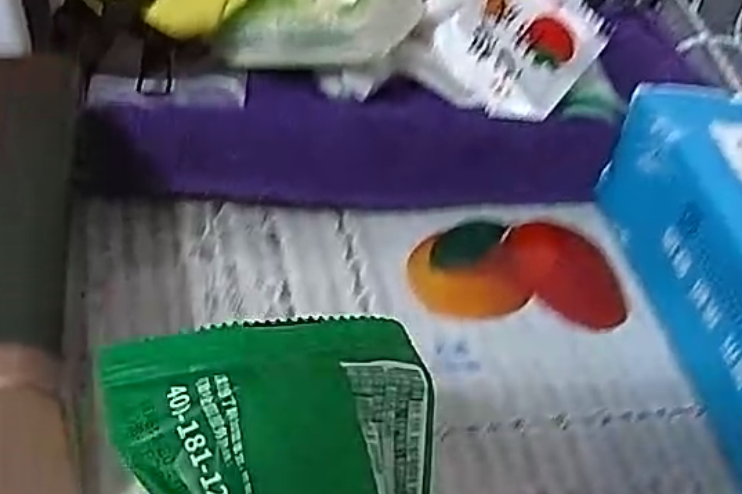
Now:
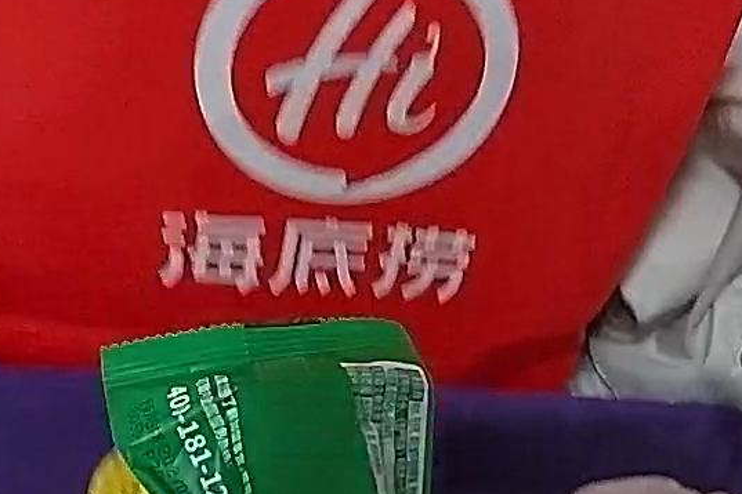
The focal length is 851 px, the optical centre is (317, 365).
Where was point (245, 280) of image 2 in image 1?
out of view
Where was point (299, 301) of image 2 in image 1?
out of view
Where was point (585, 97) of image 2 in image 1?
out of view
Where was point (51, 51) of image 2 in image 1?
out of view
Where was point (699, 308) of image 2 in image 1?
out of view
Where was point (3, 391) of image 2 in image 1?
out of view
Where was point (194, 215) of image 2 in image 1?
out of view
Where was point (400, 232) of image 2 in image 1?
out of view
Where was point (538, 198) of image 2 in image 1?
out of view
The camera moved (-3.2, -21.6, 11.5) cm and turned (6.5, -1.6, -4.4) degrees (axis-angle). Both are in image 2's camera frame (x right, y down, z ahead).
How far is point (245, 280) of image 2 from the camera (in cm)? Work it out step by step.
Same point in image 1: out of view, so can't triangulate
Estimated depth: about 26.0 cm
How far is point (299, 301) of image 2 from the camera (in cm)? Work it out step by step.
Same point in image 1: out of view, so can't triangulate
Estimated depth: about 26.9 cm
